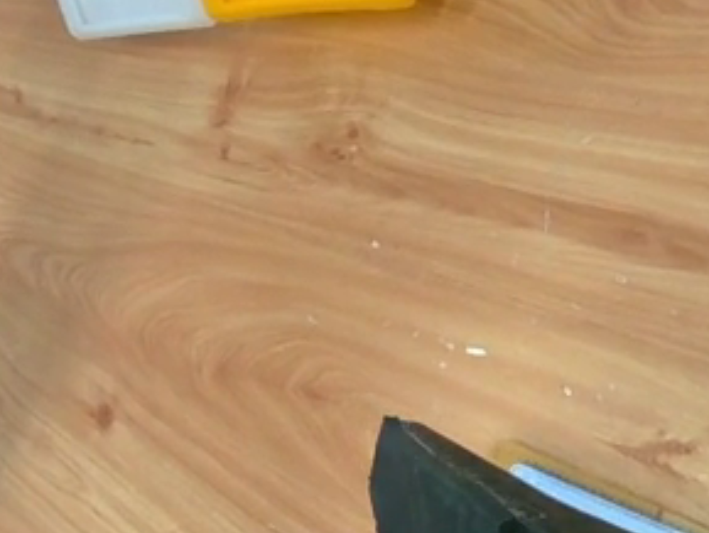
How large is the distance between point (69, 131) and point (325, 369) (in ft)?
0.89

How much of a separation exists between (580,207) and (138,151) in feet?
0.86

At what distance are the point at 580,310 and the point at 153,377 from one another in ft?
0.67

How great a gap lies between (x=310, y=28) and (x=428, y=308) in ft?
0.57

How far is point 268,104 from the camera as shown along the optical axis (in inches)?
20.29

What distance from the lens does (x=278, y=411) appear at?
0.44 meters

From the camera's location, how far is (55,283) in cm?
56.7

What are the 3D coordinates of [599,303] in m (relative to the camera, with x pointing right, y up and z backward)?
(0.077, -0.012, -0.373)

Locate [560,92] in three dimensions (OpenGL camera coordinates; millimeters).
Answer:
(72, 63, -416)

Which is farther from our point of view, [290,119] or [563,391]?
[290,119]

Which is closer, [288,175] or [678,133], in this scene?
[678,133]

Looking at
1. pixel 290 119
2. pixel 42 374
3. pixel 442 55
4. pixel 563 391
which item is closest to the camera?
pixel 563 391

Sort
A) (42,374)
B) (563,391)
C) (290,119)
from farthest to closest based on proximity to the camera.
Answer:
(42,374) > (290,119) > (563,391)

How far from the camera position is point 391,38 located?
18.92 inches

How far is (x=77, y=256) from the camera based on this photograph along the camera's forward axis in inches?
22.16

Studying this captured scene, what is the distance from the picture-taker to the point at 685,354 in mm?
351

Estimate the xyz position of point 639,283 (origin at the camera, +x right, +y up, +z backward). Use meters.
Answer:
(0.088, -0.006, -0.368)

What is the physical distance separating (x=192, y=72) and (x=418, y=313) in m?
0.22

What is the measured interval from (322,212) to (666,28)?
0.15 metres

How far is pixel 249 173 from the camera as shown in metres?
0.50

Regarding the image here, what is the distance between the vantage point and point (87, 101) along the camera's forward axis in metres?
0.62

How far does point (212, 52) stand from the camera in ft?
1.83

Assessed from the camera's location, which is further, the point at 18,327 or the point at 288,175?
the point at 18,327
